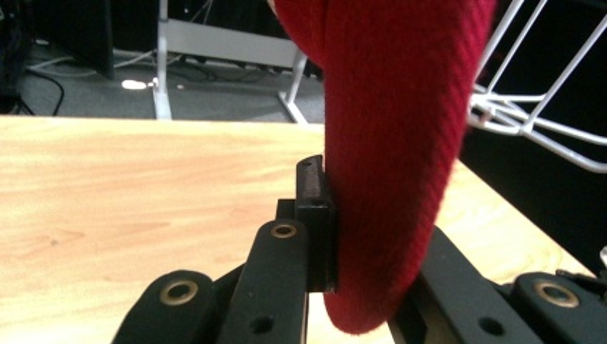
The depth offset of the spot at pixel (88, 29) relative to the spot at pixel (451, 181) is seventy-five centimetres.
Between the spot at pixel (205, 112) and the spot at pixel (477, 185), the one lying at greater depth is the spot at pixel (205, 112).
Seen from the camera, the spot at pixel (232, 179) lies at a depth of thirty-nine centimetres.
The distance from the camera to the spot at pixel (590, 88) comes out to one hundred twelve centimetres.
